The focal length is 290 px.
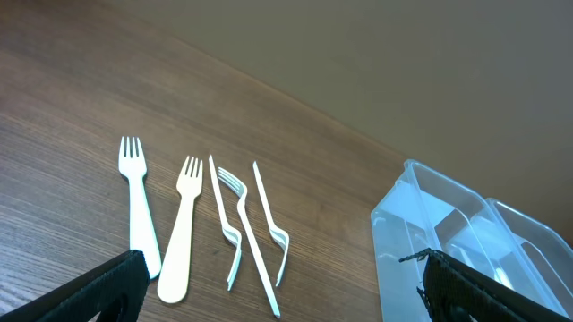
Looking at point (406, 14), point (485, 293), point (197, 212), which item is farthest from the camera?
point (406, 14)

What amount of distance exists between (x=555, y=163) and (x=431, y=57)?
14.32 inches

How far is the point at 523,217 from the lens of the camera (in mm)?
410

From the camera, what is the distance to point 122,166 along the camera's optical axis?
0.954ft

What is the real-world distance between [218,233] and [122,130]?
0.17 m

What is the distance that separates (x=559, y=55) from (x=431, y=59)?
20.3cm

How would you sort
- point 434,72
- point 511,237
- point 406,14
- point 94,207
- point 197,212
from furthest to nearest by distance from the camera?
point 434,72, point 406,14, point 511,237, point 197,212, point 94,207

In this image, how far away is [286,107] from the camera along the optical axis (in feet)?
1.85

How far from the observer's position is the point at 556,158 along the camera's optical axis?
0.59m

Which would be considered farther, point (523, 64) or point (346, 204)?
point (523, 64)

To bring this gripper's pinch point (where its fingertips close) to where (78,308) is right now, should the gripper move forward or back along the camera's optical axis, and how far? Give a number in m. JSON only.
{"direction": "back", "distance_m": 0.030}

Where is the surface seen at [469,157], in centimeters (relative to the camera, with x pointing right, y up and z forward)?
(39.3, 0.8, 62.3)

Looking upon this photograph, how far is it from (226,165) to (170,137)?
0.08 m

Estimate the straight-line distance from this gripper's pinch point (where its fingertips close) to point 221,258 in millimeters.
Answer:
193

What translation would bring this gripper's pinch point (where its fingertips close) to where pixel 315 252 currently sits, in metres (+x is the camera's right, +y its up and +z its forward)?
(0.032, -0.069, 0.231)

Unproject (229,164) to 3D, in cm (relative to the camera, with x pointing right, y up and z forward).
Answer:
(-7.4, -0.3, 37.0)

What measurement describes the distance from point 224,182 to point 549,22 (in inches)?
22.33

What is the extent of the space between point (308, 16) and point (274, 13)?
6.2cm

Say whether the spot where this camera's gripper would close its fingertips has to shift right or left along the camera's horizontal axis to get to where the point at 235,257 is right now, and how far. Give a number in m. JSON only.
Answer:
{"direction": "left", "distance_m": 0.047}

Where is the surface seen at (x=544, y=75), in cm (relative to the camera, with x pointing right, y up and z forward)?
(45.5, 15.2, 50.8)

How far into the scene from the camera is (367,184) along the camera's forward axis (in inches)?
19.15

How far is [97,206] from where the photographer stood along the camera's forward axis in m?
0.25

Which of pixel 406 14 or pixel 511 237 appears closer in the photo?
pixel 511 237

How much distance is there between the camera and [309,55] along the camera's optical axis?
0.55m

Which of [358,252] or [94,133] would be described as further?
[358,252]

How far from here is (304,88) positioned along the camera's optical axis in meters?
0.59

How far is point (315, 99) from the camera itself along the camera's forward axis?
602 mm
